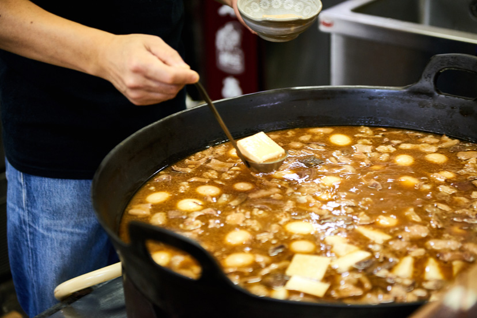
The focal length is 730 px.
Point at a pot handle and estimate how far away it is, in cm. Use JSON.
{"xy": [178, 243], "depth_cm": 89.8}
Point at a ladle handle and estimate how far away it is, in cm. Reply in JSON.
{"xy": [220, 121], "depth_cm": 120.2}
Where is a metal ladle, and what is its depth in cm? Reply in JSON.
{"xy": [242, 157], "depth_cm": 126.0}
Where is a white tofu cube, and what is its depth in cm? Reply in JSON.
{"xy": [260, 148], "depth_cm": 125.7}
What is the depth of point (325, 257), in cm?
109.2
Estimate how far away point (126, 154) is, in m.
1.205
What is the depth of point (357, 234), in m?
1.135
